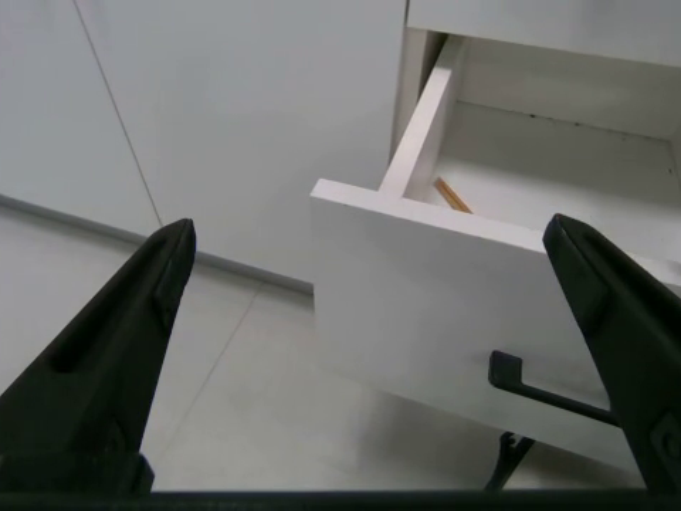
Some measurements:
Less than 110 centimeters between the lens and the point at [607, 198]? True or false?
True.
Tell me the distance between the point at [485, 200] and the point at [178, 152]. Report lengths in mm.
417 millimeters.
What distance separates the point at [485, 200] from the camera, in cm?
53.7 centimeters.
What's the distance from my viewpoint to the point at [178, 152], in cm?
64.7 centimeters.
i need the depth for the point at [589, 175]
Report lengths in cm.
57.3 centimeters.
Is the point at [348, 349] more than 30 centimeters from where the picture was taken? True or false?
True.
